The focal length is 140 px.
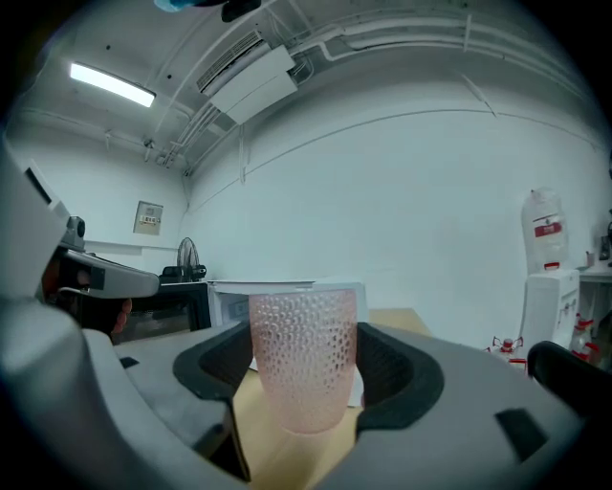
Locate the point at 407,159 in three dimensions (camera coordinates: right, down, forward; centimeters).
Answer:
(68.8, -61.5, 75.2)

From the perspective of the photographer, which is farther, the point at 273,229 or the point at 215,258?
the point at 215,258

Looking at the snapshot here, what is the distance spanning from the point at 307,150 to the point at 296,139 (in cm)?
23.2

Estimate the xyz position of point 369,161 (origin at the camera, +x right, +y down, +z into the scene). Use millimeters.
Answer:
(455, -634, 874)

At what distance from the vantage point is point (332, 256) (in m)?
0.95

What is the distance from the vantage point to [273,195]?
124.4 cm

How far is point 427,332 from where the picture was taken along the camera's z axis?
0.41 meters

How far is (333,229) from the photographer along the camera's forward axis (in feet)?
3.17

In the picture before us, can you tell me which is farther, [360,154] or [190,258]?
[190,258]

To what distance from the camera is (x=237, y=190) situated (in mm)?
1523

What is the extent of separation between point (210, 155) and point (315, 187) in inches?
87.86

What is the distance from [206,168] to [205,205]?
2.646ft

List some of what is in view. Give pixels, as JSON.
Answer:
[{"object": "cup", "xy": [304, 330]}]

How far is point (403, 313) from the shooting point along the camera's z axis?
25.43 inches

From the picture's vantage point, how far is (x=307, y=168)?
43.45 inches

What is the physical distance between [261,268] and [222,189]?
1.29m

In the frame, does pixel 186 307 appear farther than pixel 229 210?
No

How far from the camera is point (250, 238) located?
4.387ft
